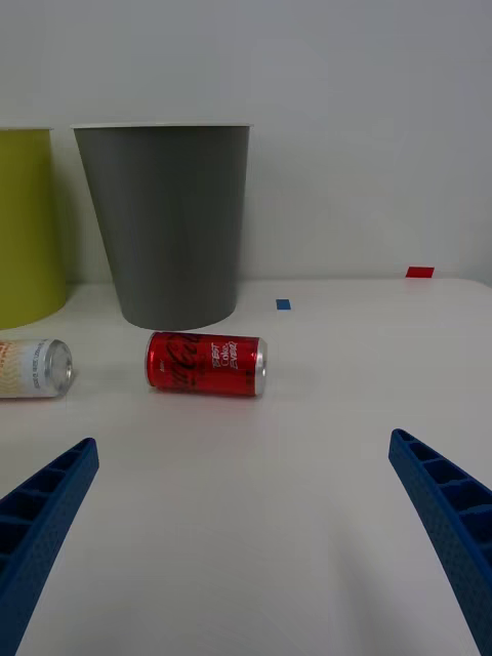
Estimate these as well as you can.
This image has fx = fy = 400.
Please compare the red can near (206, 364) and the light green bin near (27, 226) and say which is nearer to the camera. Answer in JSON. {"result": "red can"}
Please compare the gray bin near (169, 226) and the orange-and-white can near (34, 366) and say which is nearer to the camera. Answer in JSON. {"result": "orange-and-white can"}
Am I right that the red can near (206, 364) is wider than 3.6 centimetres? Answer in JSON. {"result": true}
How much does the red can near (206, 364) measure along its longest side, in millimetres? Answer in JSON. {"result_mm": 106}
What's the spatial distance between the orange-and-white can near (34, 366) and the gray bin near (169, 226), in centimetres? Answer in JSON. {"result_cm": 19.8}
